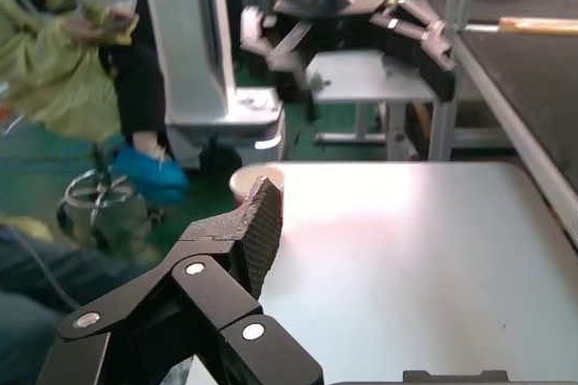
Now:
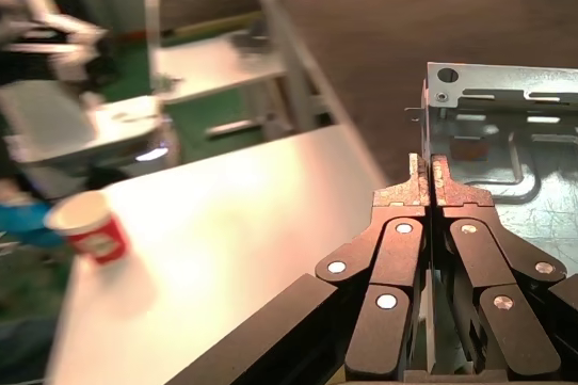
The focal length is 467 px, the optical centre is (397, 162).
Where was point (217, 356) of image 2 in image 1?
on the gripper
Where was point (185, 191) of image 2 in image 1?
[337, 188]
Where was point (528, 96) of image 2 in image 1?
out of view
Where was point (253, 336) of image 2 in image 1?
on the gripper
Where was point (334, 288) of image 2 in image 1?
on the gripper
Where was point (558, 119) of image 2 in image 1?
out of view
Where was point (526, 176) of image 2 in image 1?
out of view
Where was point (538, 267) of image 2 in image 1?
on the gripper
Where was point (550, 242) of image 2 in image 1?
out of view
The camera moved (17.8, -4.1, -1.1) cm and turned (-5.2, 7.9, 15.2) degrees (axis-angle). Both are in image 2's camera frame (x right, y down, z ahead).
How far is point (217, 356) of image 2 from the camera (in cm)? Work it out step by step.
Match in image 1: it moves with the camera, so can't triangulate
Depth by eye ~ 7.6 cm
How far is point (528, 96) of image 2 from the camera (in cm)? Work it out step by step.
Match in image 1: out of view, so can't triangulate
Depth by eye ~ 18.0 cm
